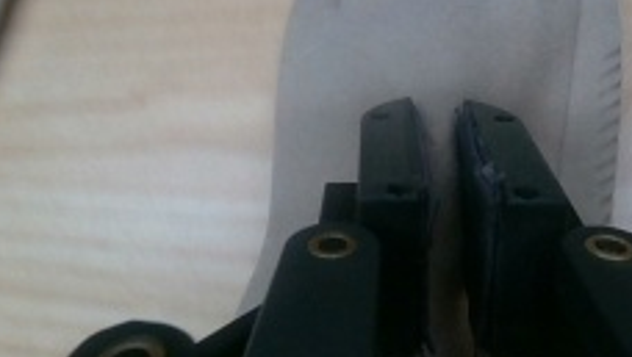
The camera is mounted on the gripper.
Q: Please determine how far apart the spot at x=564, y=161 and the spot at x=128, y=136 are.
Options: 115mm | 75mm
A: 115mm
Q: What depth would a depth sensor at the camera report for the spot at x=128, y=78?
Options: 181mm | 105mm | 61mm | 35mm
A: 181mm
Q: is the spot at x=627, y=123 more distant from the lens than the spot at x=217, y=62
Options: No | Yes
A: No
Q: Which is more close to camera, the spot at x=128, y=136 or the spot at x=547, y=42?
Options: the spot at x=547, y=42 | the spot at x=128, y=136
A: the spot at x=547, y=42
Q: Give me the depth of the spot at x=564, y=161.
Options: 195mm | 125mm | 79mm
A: 125mm
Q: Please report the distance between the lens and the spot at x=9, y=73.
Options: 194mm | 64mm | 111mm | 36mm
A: 194mm
